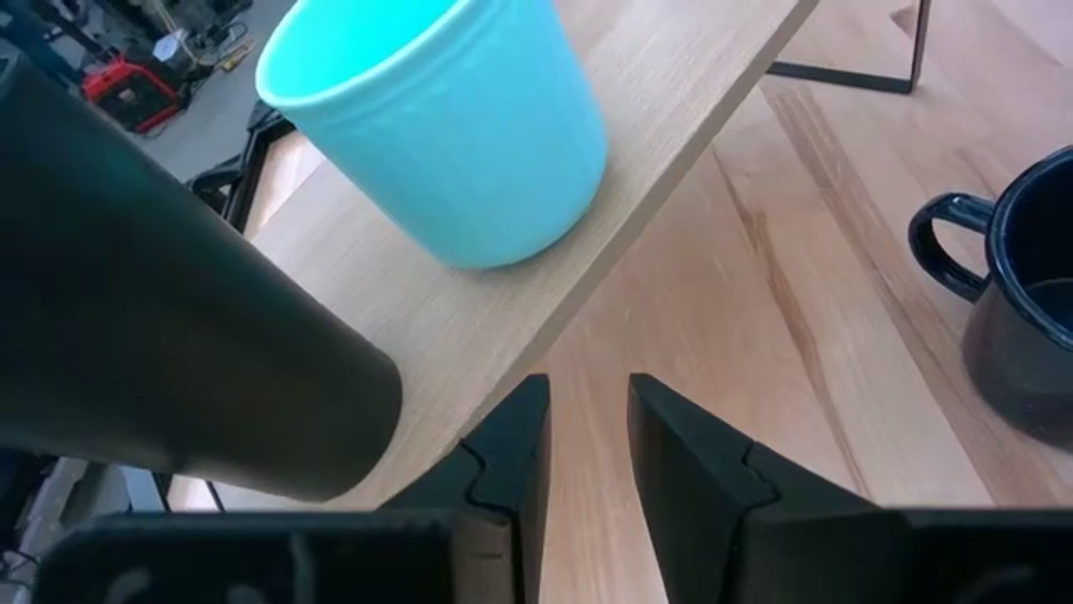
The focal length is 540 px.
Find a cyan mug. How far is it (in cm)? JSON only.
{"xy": [430, 89], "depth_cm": 13.0}
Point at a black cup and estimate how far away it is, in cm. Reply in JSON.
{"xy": [1018, 334], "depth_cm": 18.7}
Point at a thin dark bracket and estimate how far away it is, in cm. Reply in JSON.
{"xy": [792, 69], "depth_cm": 38.9}
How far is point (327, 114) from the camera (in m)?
0.133
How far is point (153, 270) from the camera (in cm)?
11.8
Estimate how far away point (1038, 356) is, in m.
0.185
